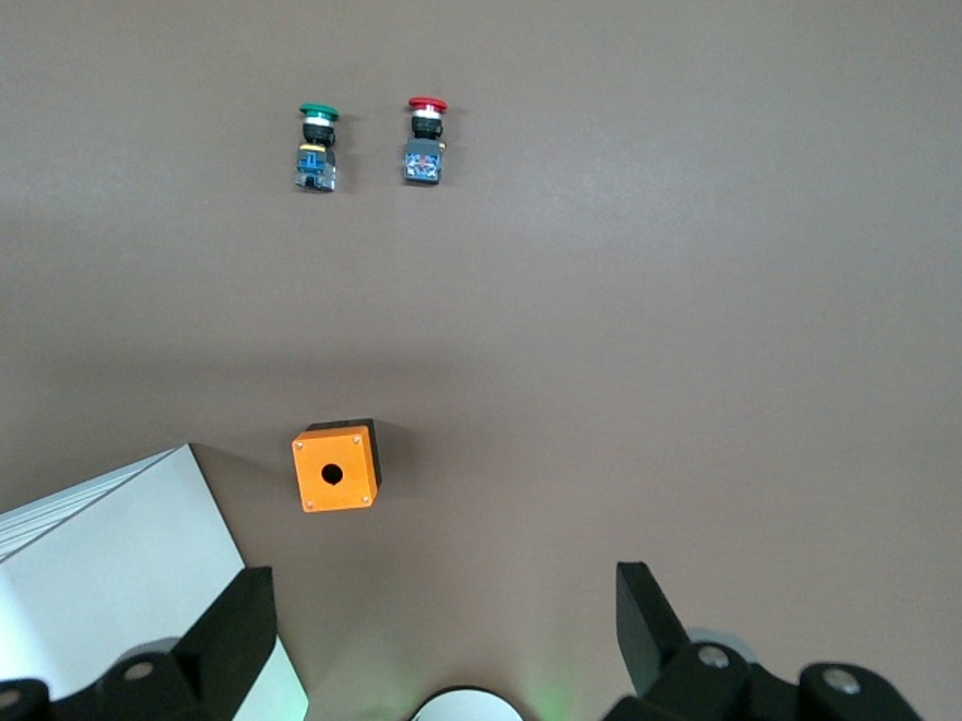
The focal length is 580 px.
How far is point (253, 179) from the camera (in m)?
0.600
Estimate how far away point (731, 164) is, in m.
0.594
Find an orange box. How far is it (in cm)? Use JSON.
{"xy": [335, 454], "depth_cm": 58.6}
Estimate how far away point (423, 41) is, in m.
0.575
